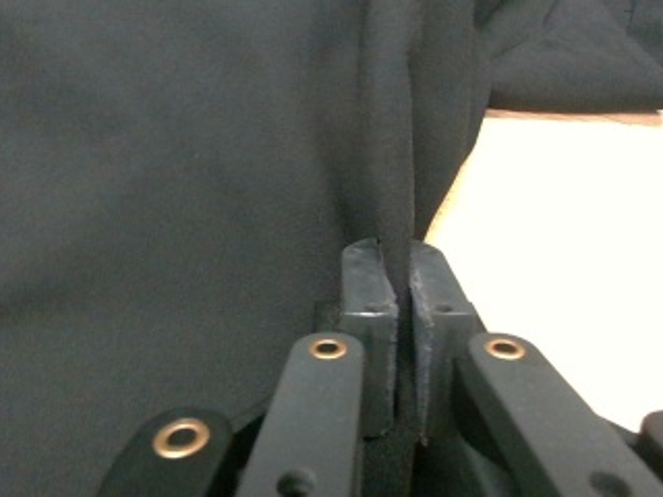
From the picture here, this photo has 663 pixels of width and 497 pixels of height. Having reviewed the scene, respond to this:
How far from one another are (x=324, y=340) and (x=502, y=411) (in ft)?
0.093

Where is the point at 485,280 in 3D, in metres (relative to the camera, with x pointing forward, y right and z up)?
(0.123, 0.043, -0.009)

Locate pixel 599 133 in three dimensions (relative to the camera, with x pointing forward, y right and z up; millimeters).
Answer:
(148, 91, 39)

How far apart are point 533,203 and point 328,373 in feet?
0.331

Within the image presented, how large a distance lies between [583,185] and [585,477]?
117 millimetres

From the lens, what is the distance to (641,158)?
144 mm

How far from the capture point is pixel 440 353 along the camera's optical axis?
7.6 cm

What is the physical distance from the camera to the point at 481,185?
132 millimetres

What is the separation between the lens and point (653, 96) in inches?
6.01

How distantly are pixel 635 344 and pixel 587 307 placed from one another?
0.014m

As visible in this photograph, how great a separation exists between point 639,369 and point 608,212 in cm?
4.8

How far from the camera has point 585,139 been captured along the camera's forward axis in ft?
0.486

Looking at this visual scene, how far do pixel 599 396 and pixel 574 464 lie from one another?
74 mm

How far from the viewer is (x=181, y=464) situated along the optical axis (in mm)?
51

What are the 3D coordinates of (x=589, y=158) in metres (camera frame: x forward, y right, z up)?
(0.145, 0.086, 0.030)

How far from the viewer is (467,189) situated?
13.2 cm

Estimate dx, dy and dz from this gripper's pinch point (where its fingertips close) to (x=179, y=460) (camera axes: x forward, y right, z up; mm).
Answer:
(-60, -31, -18)

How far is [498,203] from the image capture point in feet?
0.451

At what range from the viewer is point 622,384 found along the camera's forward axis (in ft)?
0.356

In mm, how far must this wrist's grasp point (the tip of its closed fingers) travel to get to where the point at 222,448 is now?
66
